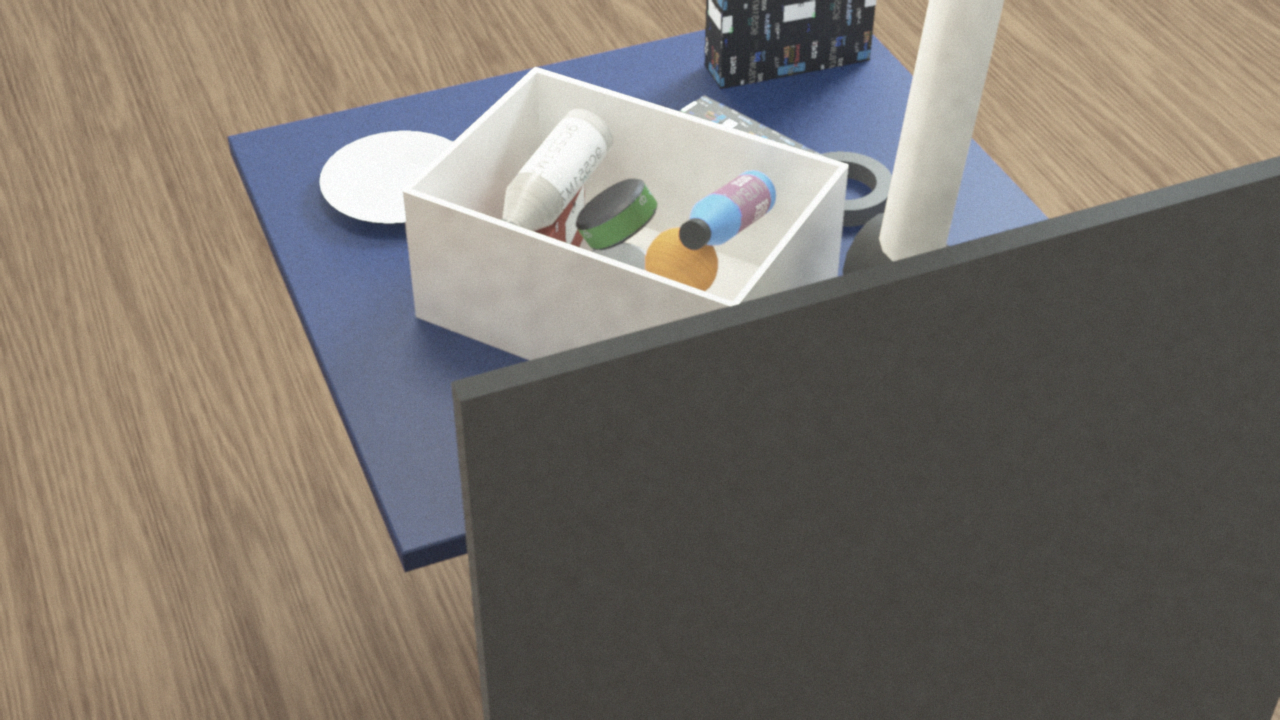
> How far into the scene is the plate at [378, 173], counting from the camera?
212 centimeters.
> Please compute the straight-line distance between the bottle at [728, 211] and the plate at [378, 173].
53 centimeters.
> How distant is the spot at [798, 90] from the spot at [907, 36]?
164 centimeters.
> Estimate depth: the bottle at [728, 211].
178 centimeters.
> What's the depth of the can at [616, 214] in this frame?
182 centimeters.
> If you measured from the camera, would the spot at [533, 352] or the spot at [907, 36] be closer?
The spot at [533, 352].
